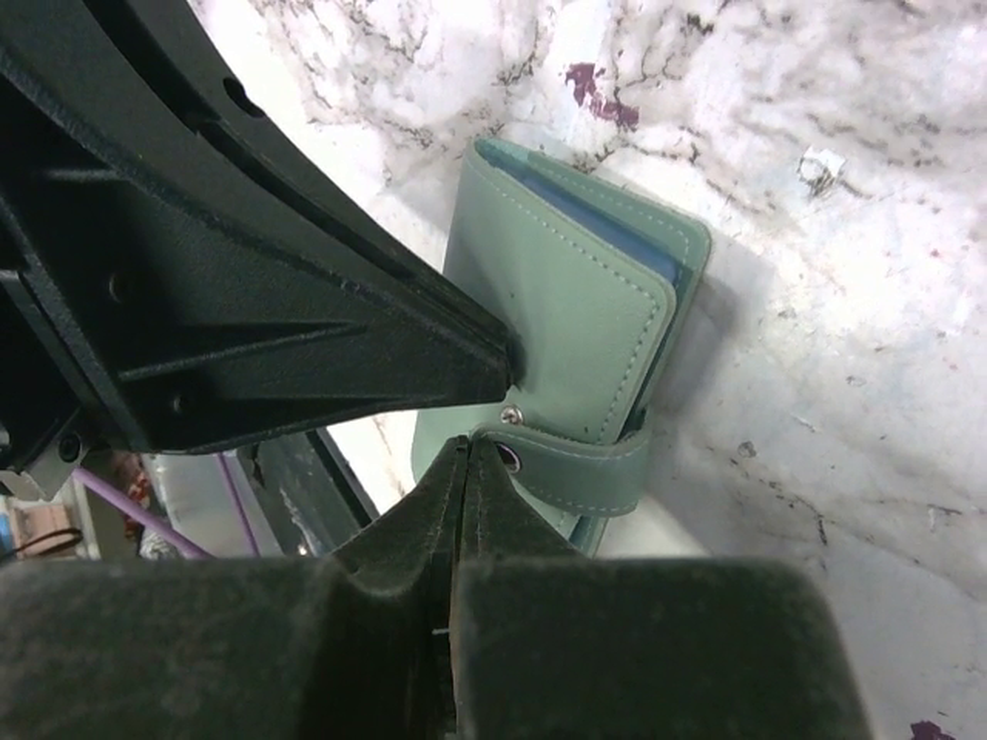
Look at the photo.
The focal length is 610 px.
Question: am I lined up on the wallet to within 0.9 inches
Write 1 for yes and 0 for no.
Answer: 0

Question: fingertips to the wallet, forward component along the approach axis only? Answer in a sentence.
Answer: Moving straight along its axis, the tool tip reaches the level of the wallet after 0.6 inches.

